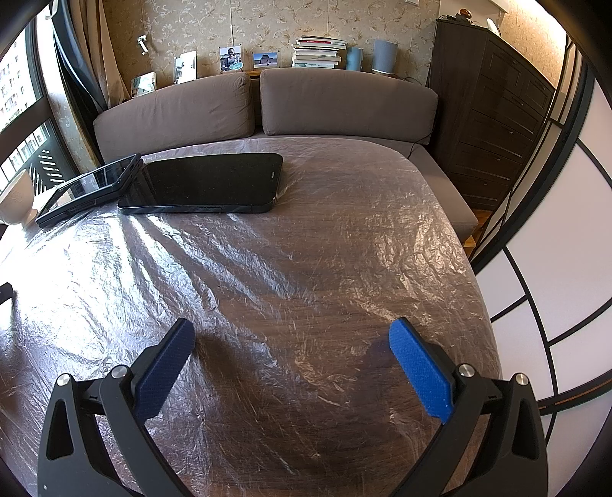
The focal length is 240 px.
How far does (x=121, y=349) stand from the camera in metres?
0.094

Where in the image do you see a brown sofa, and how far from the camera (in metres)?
(264, 111), 0.961 metres

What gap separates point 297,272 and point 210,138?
1.164m

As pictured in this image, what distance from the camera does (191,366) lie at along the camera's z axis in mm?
93

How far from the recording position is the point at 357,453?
7.0cm

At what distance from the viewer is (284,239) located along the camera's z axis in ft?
0.442

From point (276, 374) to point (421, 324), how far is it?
74mm

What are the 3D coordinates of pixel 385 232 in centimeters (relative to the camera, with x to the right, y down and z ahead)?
(5.5, -1.7, 13.8)

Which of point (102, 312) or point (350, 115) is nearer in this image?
point (102, 312)

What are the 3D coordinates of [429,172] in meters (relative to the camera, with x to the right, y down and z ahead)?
(0.625, -0.408, 0.923)

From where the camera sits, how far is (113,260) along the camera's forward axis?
12.7 centimetres

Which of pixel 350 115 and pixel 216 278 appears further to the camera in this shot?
pixel 350 115

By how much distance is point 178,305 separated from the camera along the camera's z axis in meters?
0.111

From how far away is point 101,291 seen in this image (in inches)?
4.47

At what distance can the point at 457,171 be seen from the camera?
1046 mm

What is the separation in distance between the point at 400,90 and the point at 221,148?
3.646 ft

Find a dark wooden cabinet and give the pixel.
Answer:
(493,114)

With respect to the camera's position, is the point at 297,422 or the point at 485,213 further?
the point at 485,213

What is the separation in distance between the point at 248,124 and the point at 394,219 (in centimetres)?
110.9
